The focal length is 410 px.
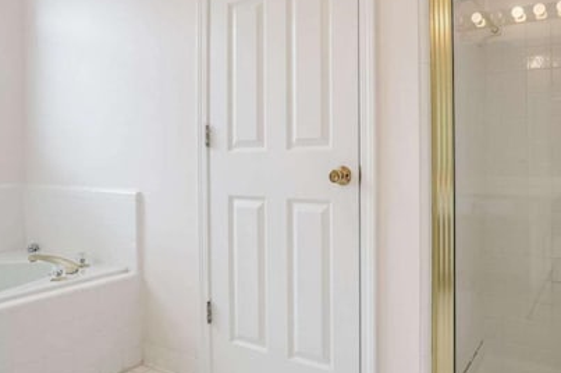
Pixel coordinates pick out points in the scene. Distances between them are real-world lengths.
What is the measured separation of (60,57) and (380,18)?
6.66 ft

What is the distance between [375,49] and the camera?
1.36 meters

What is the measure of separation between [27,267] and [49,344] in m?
0.85

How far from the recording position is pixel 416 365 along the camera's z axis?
1.35 metres

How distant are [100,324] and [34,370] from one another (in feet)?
0.93

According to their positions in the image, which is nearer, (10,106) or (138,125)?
(138,125)

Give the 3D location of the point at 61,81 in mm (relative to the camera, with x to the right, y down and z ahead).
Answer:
(-1248, -620, 2577)

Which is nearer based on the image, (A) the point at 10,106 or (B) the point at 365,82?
(B) the point at 365,82

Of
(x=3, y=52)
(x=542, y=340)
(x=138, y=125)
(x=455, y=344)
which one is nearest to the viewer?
(x=455, y=344)

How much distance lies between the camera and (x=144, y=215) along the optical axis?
2162 mm

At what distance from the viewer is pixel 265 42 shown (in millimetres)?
1653

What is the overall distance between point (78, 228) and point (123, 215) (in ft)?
1.34

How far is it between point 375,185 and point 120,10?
1671 millimetres

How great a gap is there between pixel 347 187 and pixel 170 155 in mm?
958

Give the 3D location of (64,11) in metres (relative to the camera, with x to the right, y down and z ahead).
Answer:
(-1.22, -1.02, 2.54)

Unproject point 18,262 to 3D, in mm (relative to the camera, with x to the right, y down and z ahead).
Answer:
(-1448, 419, 2588)

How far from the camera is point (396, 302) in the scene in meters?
1.38

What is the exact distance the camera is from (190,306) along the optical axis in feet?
6.54

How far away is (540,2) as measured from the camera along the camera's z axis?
164 centimetres

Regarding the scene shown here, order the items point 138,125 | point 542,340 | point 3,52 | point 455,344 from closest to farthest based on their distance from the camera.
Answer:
1. point 455,344
2. point 542,340
3. point 138,125
4. point 3,52

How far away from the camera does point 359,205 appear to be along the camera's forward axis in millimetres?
1423

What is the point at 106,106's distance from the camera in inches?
91.2
